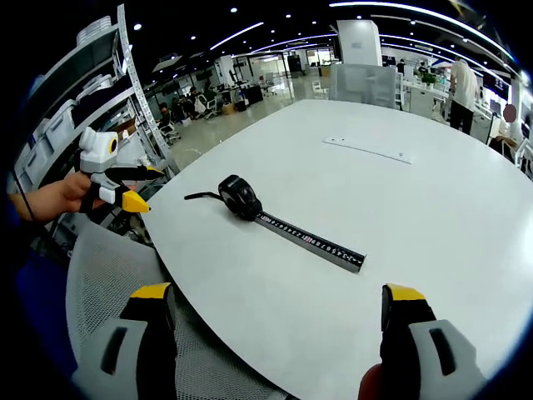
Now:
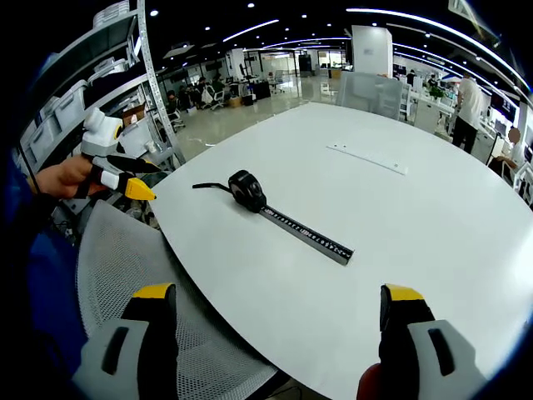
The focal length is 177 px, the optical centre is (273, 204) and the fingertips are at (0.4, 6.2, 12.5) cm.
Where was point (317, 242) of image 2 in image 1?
[322, 248]
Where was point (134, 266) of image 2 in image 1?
[126, 285]
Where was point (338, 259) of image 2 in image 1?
[348, 267]
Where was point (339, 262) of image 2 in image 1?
[350, 270]
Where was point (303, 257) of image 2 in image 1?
[307, 266]
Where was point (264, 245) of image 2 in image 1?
[261, 255]
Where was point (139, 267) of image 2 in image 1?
[131, 285]
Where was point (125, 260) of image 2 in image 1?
[116, 280]
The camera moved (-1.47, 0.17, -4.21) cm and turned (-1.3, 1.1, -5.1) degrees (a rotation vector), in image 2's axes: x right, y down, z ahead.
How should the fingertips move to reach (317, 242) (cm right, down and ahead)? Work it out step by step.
Match in image 1: (322, 248)
Lens distortion: small
Corrected for the turn = (322, 248) rotated by (1.3, -1.1, 5.1) degrees = (314, 248)
Shift in y = 248 - 242 = 6 px, too small to triangulate
Depth ≈ 31.8 cm
Right of the camera ≈ 8.3 cm
Down from the camera ≈ 6.9 cm
Offset = (right, down, depth) - fingertips = (8.3, 6.9, 31.8) - (0.4, 6.2, 12.5) = (7.9, 0.7, 19.3) cm
Between the fingers? no
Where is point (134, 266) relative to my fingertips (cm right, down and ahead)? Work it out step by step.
Match in image 1: (126, 285)
Lens distortion: too large to triangulate
Depth ≈ 22.0 cm
Right of the camera ≈ -23.7 cm
Down from the camera ≈ 10.5 cm
Offset = (right, down, depth) - fingertips = (-23.7, 10.5, 22.0) - (0.4, 6.2, 12.5) = (-24.1, 4.3, 9.5) cm
Between the fingers? no
